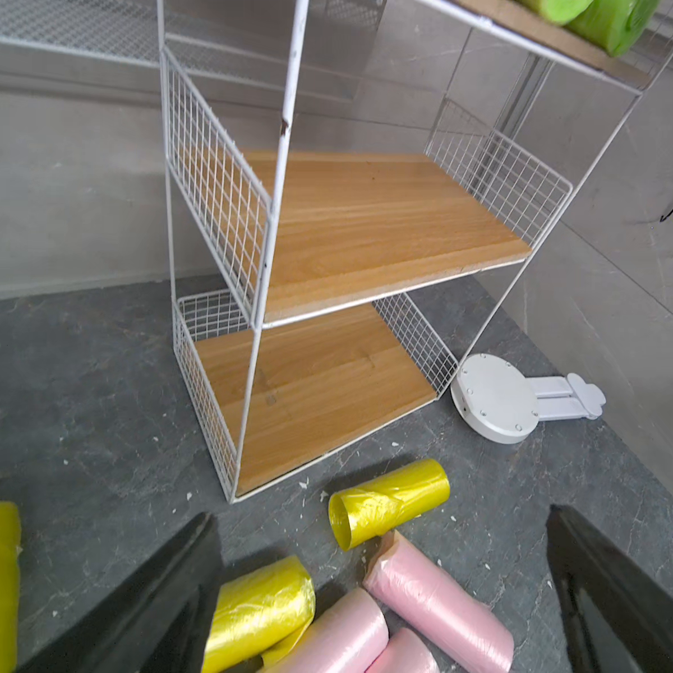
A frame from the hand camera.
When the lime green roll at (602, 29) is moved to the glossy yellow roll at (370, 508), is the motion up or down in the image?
down
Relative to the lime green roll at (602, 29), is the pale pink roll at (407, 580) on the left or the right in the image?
left
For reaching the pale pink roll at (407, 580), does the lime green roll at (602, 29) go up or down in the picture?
down
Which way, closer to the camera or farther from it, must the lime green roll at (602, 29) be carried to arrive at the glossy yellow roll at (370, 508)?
farther
